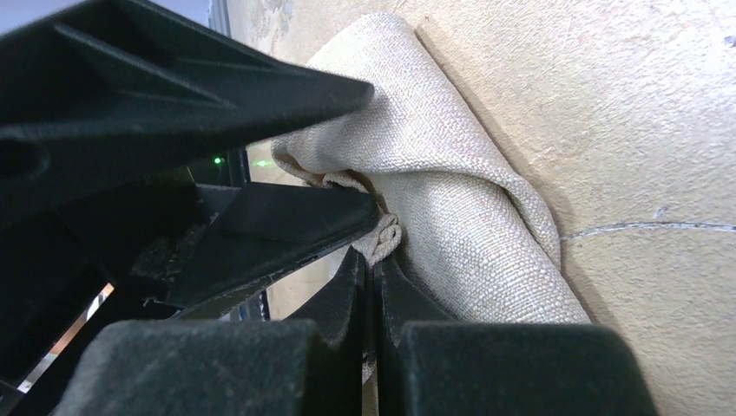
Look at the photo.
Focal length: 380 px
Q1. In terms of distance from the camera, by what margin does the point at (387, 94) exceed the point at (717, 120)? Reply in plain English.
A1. Approximately 0.053 meters.

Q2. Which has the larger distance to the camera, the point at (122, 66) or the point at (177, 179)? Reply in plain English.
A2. The point at (177, 179) is the farther one.

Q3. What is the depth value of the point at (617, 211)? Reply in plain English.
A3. Estimated at 0.082 meters.

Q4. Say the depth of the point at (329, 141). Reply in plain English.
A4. Close to 0.133 meters.

